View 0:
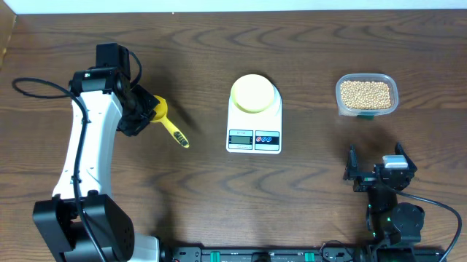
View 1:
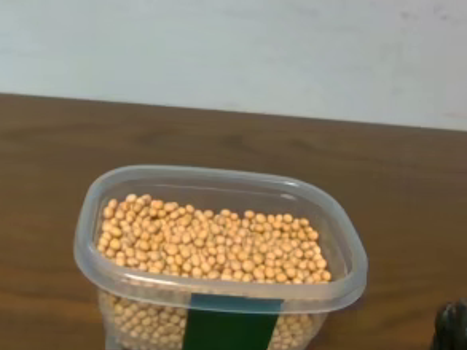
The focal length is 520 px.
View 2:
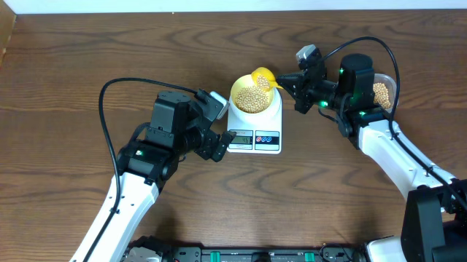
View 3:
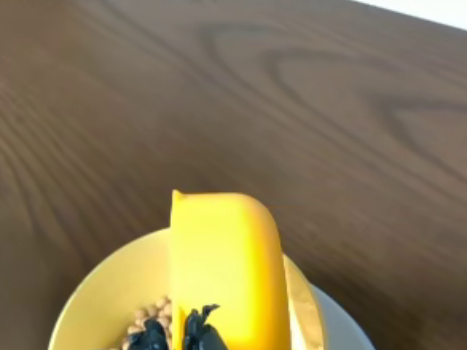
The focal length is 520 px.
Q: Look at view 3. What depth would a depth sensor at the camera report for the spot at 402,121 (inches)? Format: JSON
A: {"answer_in": 15.1}
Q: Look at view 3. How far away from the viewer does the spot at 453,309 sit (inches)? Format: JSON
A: {"answer_in": 11.4}
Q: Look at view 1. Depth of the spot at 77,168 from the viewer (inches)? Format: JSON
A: {"answer_in": 18.3}
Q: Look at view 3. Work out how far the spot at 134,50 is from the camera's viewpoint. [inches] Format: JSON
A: {"answer_in": 20.2}
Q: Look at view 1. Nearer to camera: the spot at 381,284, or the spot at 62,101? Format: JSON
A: {"answer": "spot at 381,284"}
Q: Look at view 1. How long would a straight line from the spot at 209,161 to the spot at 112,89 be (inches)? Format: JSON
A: {"answer_in": 6.4}
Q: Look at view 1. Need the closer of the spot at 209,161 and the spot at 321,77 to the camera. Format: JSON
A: {"answer": "spot at 209,161"}
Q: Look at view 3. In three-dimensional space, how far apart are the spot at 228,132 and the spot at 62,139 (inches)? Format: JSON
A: {"answer_in": 5.9}
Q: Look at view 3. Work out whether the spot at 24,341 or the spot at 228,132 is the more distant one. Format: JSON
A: {"answer": "spot at 228,132"}
